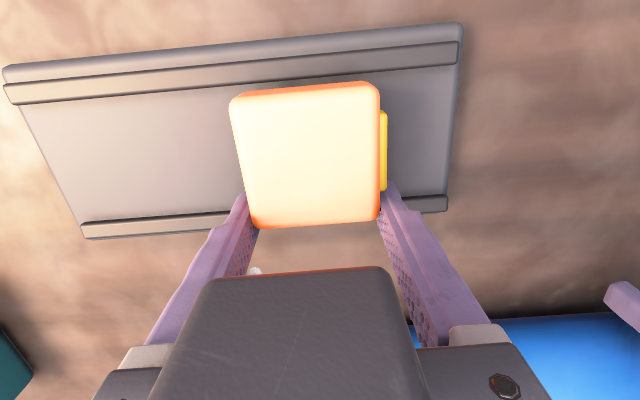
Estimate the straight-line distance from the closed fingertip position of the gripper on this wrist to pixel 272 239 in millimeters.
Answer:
50

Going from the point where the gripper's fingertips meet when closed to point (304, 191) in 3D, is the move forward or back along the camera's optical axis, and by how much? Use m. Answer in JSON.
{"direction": "back", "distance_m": 0.036}

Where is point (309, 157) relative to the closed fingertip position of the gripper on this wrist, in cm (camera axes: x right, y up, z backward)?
(-0.2, 1.7, 4.3)

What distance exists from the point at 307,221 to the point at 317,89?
5.7 centimetres

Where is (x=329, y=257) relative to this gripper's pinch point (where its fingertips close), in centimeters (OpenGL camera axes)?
(0.8, -3.9, -3.8)

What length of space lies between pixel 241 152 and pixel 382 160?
0.198 ft

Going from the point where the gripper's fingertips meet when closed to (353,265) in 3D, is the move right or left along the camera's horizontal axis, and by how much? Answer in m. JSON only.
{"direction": "right", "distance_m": 0.025}

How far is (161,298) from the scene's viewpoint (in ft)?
0.73

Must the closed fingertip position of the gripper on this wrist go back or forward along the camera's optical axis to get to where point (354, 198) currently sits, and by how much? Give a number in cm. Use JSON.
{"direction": "back", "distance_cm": 3.5}

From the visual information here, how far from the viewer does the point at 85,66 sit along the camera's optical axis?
0.469 ft

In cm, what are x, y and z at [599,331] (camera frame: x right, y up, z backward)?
(17.6, -8.3, -19.3)

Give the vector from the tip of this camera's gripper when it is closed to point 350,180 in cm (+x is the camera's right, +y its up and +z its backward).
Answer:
(1.5, 0.8, 3.9)

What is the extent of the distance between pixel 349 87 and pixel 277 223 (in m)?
0.07

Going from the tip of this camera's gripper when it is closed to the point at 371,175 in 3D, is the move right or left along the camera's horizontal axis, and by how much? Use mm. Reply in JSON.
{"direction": "right", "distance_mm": 24}

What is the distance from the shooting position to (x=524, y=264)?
0.21 metres

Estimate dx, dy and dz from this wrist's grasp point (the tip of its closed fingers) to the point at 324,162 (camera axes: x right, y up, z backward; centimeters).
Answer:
(0.4, 1.5, 4.2)

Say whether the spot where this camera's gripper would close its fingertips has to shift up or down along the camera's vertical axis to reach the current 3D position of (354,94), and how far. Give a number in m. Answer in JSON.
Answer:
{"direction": "up", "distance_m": 0.039}

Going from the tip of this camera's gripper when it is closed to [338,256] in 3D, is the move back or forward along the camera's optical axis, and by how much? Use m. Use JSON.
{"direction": "forward", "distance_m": 0.038}

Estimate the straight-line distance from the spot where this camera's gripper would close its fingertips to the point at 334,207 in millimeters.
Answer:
34

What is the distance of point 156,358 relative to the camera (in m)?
0.07
